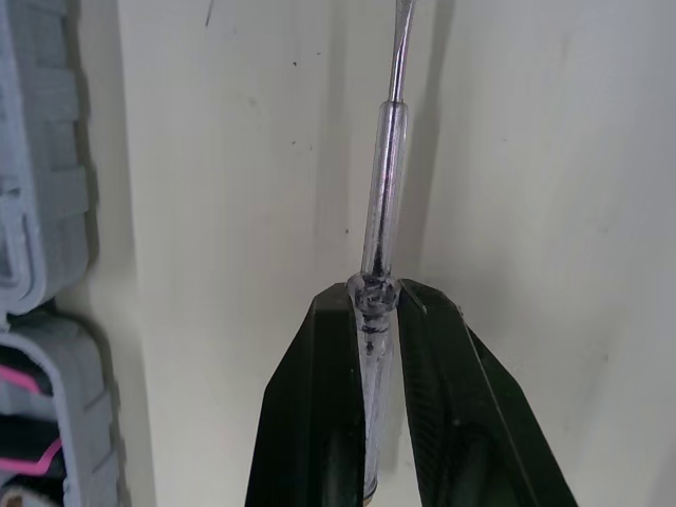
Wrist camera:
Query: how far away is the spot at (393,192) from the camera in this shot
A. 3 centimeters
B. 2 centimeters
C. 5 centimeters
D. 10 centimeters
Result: D
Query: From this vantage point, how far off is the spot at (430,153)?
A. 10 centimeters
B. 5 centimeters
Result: A
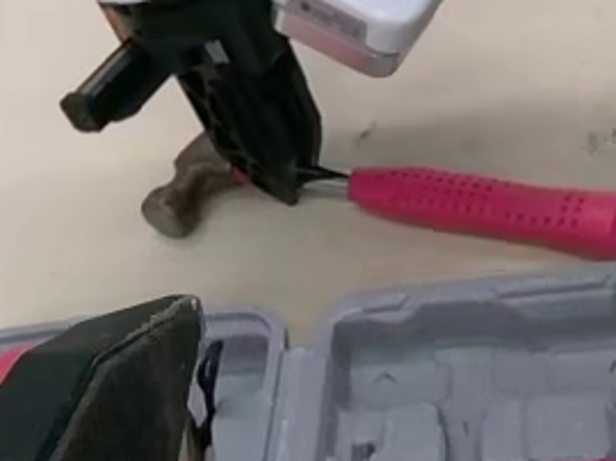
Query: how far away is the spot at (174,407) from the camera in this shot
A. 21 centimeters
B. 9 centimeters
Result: B
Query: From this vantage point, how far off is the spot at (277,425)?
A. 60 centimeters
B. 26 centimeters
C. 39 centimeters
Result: B
